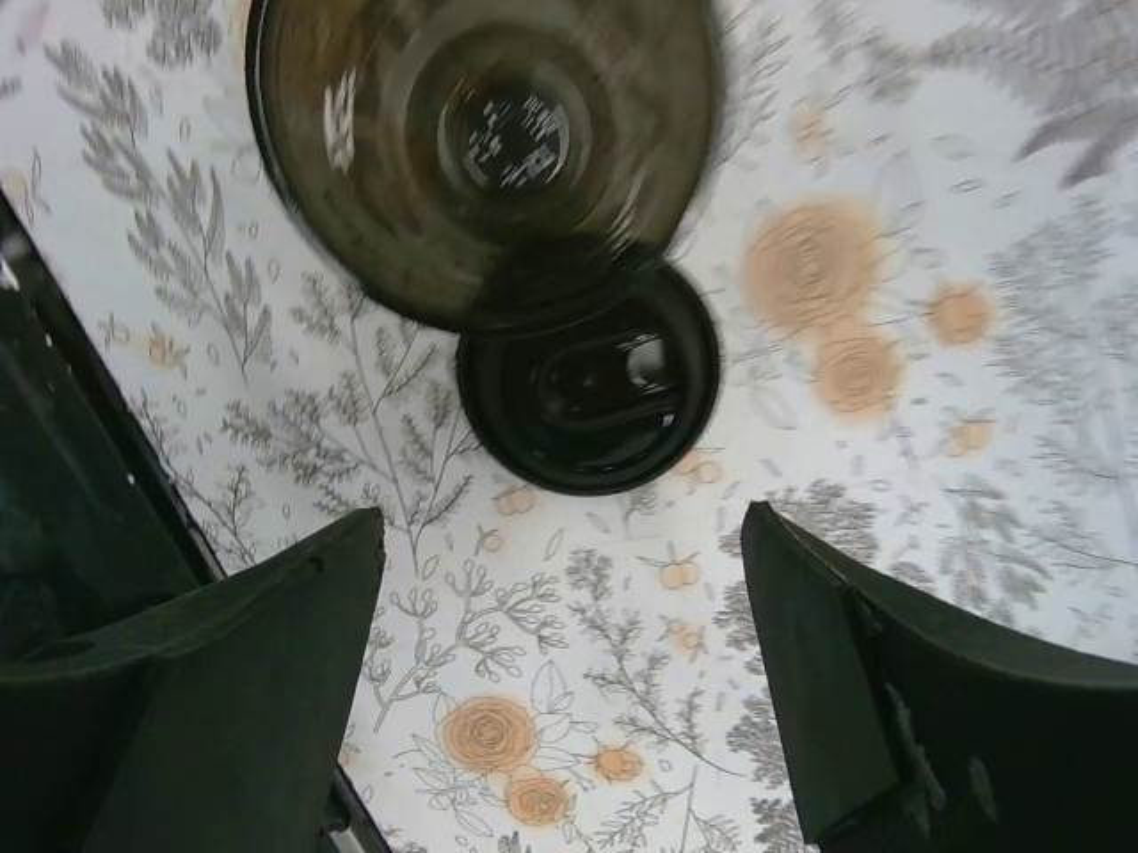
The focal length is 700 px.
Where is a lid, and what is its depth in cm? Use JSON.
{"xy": [440, 134], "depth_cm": 21.4}
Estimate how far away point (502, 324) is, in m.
0.142
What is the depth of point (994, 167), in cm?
22.3
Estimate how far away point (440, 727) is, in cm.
28.8
